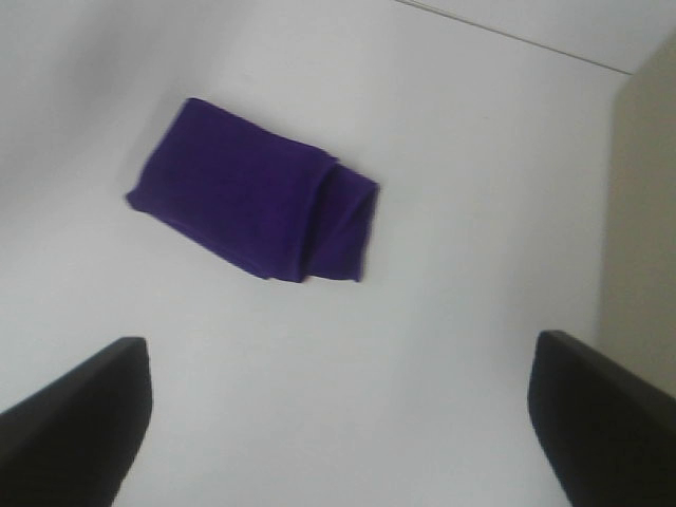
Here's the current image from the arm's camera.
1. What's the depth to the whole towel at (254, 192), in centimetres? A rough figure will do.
46 cm
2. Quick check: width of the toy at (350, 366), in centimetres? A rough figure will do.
not found
